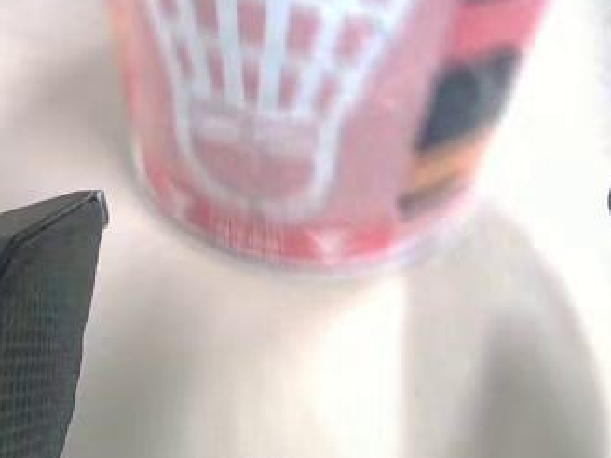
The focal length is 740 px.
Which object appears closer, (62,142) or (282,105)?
(282,105)

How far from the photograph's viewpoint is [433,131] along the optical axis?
0.304 ft

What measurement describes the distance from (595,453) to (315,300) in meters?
0.045

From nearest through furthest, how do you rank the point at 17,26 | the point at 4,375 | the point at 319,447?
the point at 4,375
the point at 319,447
the point at 17,26

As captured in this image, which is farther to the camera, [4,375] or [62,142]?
[62,142]

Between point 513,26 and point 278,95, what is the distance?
0.028 meters

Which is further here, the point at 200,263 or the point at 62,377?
the point at 200,263

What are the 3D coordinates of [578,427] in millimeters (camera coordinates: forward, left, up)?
(105, -38, -28)

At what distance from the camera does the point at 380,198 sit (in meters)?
0.102

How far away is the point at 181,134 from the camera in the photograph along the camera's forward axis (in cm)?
9.8

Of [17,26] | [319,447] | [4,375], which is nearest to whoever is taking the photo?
[4,375]

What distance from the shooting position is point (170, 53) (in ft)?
0.281

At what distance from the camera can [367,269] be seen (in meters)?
0.115

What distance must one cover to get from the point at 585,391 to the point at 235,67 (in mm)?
69

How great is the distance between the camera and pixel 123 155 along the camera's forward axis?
128 millimetres

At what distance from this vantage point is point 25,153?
12.8 centimetres

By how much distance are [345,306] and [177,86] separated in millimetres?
44

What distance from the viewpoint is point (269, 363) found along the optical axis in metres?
0.108

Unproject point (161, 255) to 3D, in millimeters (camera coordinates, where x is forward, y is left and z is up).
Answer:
(117, 23, -4)

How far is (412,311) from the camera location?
0.377 feet

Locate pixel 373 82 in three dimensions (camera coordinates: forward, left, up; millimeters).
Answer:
(83, -8, 17)

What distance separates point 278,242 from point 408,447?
3.5 cm
